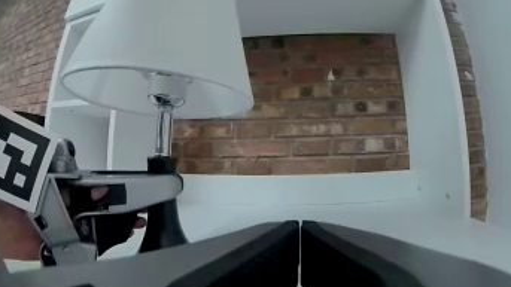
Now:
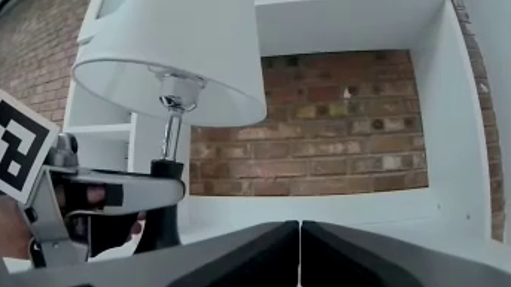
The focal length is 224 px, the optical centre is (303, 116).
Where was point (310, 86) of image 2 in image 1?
[295, 68]
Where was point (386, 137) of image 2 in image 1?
[369, 119]
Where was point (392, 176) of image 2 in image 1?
[374, 158]
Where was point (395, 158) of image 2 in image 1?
[377, 140]
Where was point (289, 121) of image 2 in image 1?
[273, 101]
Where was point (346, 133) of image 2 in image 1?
[329, 114]
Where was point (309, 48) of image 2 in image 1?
[294, 29]
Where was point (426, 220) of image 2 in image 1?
[407, 202]
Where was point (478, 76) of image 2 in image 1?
[462, 64]
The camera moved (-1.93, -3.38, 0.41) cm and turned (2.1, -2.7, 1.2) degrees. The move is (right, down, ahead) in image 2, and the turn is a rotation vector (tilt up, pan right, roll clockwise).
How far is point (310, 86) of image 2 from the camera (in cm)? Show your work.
In image 1: (295, 68)
Lens distortion: small
Without the rotation = (295, 68) rotated by (-2.1, 2.7, -1.2) degrees = (305, 77)
Disparity in y = 77 − 86 = -9 px, too small to triangulate
Depth by eye ≈ 72.0 cm
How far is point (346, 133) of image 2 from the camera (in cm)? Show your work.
In image 1: (329, 114)
Lens distortion: small
Without the rotation = (329, 114) rotated by (-2.1, 2.7, -1.2) degrees = (340, 122)
Disparity in y = 122 − 133 = -11 px
Pixels from centre = 122 − 116 = 6 px
Depth = (focal length × move down − pixels from centre × move ahead) ÷ disparity = (224 × (-3.38) − 6 × 0.41) ÷ (-11) = (-757.12 − 2.46) ÷ (-11) = -759.58 ÷ (-11) = 69.1 cm
